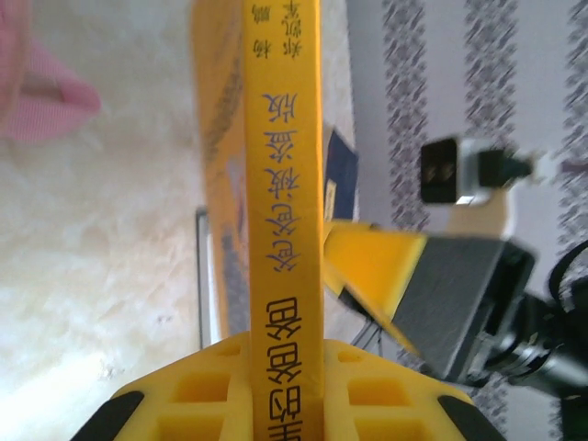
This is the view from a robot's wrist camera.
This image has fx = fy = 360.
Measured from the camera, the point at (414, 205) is 26.5 in away.
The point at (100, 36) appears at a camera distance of 9.7 in.
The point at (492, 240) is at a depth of 5.6 in.
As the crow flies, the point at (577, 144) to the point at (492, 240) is 21.1 in.
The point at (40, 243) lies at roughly 8.7 in from the camera.
